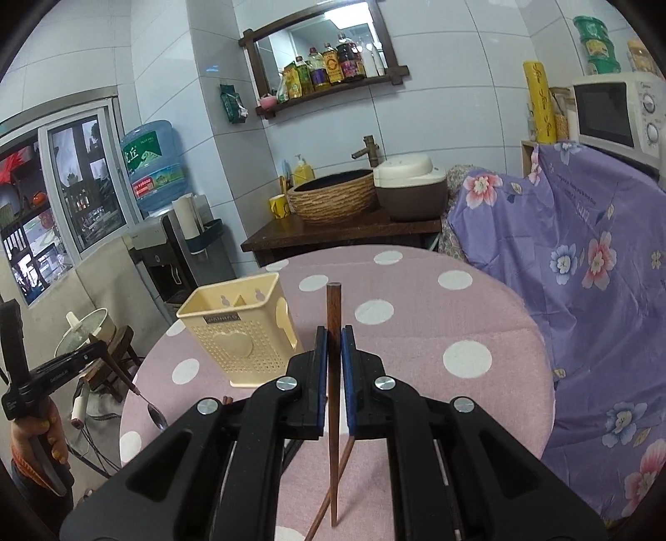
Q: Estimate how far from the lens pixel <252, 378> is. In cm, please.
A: 34.7 centimetres
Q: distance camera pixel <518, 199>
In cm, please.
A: 61.2 centimetres
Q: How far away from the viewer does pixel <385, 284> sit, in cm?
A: 51.7 centimetres
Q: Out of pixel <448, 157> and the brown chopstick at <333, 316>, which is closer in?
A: The brown chopstick at <333, 316>
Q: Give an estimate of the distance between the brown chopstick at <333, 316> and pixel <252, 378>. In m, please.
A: 0.296 metres
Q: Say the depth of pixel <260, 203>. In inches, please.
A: 46.4 inches
